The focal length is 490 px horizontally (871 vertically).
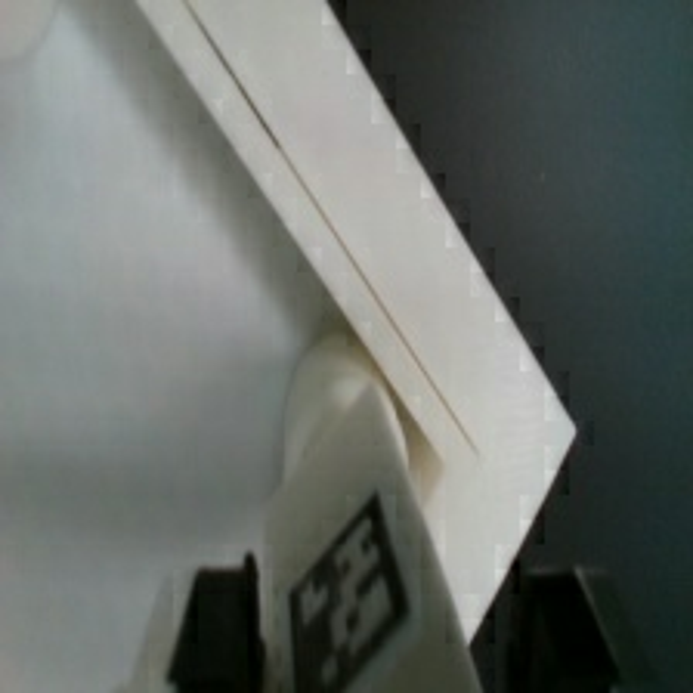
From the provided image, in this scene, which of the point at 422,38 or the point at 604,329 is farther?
the point at 604,329

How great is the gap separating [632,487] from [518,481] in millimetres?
68

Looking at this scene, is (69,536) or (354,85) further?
(69,536)

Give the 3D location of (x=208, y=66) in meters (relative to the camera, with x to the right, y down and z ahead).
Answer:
(-0.031, -0.034, 0.107)

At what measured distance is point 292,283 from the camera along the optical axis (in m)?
0.14

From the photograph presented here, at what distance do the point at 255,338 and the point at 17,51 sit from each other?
0.236 ft

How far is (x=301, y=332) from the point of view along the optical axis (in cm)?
14.5

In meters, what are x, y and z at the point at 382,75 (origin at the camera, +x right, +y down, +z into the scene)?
(0.009, -0.043, 0.141)

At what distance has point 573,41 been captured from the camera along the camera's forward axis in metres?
0.15

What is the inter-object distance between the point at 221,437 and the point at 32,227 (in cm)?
5.9

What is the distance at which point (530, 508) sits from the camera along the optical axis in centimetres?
13.6

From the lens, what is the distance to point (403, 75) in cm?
14.2

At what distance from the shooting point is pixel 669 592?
18.3 cm

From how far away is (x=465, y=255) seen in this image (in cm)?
12.2

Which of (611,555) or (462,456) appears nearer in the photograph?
(462,456)

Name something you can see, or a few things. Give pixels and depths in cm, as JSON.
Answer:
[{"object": "rounded white leg", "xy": [335, 496], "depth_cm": 8.6}]

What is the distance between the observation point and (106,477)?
0.14m

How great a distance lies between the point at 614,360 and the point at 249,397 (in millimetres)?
121
